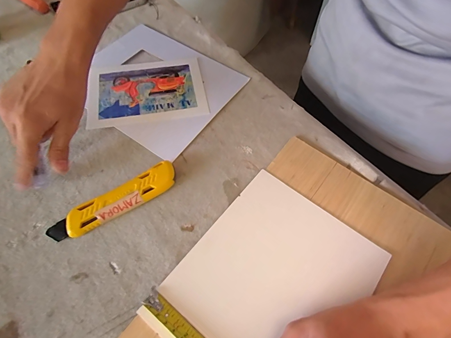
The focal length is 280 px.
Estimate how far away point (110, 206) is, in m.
0.302
